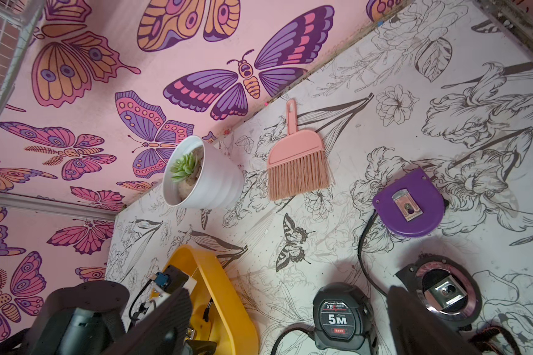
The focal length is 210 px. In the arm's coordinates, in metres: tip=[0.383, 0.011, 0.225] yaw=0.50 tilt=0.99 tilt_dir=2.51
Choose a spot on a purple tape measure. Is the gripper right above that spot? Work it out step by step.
Purple tape measure: at (408, 205)
Going straight down, the gripper lands at: (382, 285)
Offset right in the picture: about 0.046 m
Offset up in the picture: about 0.081 m
Picture right, in the arm's axes = (cos(yaw), sin(yaw)) = (cos(0.50), sin(0.50)) = (0.878, 0.479)
Picture up, in the arm's axes = (-sin(yaw), cos(yaw)) = (-0.479, 0.878)
Move = offset right * picture right + offset up * picture up = 0.046 * (0.878, 0.479) + 0.081 * (-0.479, 0.878) = (0.002, 0.093) m
New position = tip + move = (0.383, 0.011) + (0.002, 0.093) = (0.385, 0.104) m
Length of the move = sqrt(0.002^2 + 0.093^2) = 0.093 m
Lined up (within 0.02 m)? 0.093 >= 0.02, so no
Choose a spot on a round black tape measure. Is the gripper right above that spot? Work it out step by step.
Round black tape measure: at (447, 288)
Going straight down, the gripper lands at: (382, 285)
Offset right in the picture: about 0.065 m
Offset up in the picture: about 0.000 m
Picture right, in the arm's axes = (cos(yaw), sin(yaw)) = (cos(0.50), sin(0.50)) = (0.878, 0.479)
Picture up, in the arm's axes = (-sin(yaw), cos(yaw)) = (-0.479, 0.878)
Move = offset right * picture right + offset up * picture up = 0.065 * (0.878, 0.479) + 0.000 * (-0.479, 0.878) = (0.057, 0.031) m
New position = tip + move = (0.383, 0.011) + (0.057, 0.031) = (0.440, 0.042) m
Length of the move = sqrt(0.057^2 + 0.031^2) = 0.065 m
Lined up (within 0.02 m)? 0.065 >= 0.02, so no
